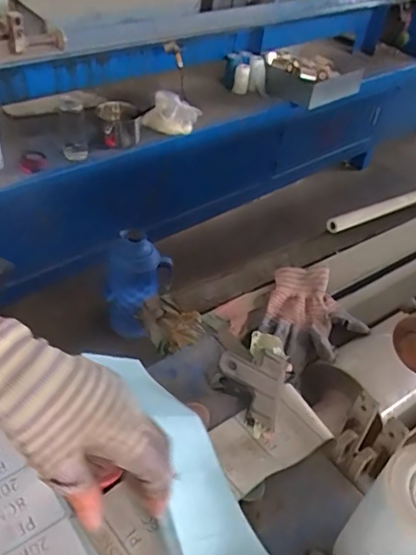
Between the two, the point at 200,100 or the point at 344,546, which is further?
the point at 200,100

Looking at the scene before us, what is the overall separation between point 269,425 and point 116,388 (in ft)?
0.661

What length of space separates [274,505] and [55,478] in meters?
0.204

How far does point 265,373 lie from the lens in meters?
0.513

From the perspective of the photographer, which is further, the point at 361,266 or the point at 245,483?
the point at 361,266

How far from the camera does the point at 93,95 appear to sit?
6.075ft

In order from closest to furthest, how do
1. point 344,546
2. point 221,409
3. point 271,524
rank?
point 344,546 < point 271,524 < point 221,409

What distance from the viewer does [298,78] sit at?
2.181m

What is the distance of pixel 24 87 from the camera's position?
1.640m

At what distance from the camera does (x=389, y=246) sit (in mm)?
965

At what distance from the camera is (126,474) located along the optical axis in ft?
1.325

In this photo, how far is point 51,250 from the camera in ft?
5.490

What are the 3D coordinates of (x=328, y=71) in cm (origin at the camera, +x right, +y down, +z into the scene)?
(49.3, -84.0, 212.9)

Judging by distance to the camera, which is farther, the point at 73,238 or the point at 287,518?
the point at 73,238

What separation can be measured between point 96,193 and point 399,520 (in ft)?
4.879

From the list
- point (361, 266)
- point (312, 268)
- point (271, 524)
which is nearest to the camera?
point (271, 524)

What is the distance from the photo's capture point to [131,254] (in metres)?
1.634

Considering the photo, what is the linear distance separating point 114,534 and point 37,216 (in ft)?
4.611

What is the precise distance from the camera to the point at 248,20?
2111 millimetres

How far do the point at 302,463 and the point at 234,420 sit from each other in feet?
0.246

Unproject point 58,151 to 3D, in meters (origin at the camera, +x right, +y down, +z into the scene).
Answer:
(-0.467, -0.391, 1.612)

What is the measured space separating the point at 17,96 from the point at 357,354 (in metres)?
1.437

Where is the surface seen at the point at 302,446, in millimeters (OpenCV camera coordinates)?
(89, 158, 469)
